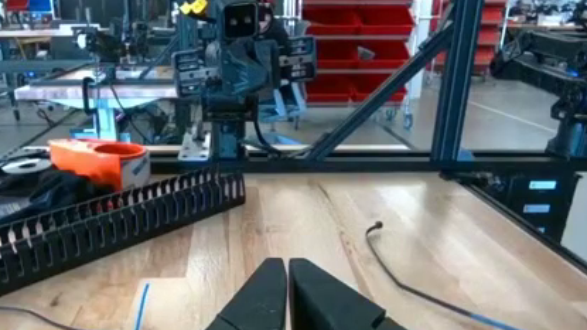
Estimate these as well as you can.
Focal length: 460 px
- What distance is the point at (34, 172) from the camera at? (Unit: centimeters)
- 62.6 cm
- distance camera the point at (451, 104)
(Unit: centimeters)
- 75.7 cm
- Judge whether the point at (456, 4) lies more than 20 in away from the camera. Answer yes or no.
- yes
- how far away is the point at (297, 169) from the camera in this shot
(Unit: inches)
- 30.0 in
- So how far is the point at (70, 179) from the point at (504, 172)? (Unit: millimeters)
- 683 mm
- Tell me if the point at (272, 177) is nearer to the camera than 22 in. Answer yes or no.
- no
